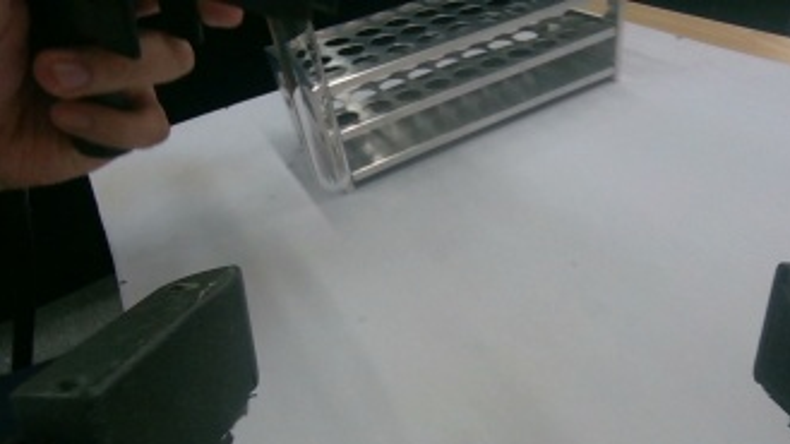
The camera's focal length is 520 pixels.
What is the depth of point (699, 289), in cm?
25.1
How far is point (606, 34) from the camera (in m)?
0.393
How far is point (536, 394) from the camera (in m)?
0.220
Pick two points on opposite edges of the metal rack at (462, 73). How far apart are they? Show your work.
Physical span: about 25.1 cm
Edges: (290, 107), (615, 63)
Span in the image = sqrt((615 - 290)^2 + (107 - 63)^2) = 328 px
